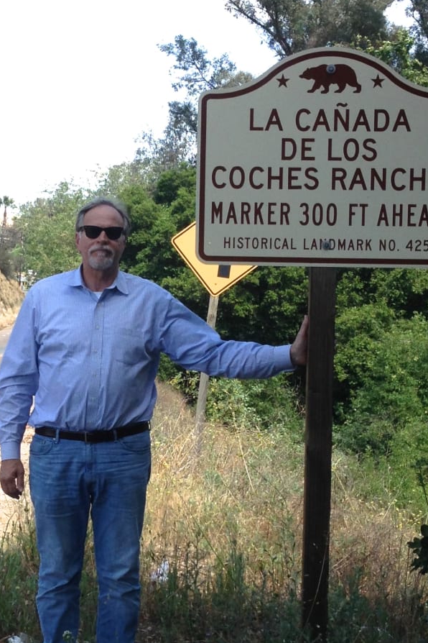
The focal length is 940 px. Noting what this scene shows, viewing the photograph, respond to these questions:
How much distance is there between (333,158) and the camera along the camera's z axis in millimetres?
3318

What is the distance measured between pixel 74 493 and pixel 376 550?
223 cm

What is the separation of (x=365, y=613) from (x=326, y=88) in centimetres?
209

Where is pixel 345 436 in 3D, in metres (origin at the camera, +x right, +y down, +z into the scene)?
(2.01, 1.76, 14.39)

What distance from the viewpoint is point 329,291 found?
335 centimetres

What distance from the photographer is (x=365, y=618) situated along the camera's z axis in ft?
12.2

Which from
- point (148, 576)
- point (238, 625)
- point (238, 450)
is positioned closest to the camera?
point (238, 625)

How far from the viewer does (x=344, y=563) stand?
492cm

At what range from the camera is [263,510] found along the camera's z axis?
21.2 ft

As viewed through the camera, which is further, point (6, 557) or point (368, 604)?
point (6, 557)

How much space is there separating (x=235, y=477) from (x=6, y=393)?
4282mm

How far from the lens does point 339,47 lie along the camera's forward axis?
332cm

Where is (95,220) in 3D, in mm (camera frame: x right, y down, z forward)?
(-472, -401, 3725)

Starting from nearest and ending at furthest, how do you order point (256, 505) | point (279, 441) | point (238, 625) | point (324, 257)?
point (324, 257), point (238, 625), point (256, 505), point (279, 441)

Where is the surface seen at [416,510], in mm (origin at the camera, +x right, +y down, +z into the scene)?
(2169, 2016, 10076)

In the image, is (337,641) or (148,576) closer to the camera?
(337,641)

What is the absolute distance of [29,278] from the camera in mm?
49586

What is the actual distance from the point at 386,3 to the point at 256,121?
90.8 ft

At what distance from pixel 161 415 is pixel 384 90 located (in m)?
8.77

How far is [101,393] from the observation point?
141 inches

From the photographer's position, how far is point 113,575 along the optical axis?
363cm

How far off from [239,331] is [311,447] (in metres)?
14.9

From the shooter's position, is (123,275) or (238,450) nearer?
(123,275)
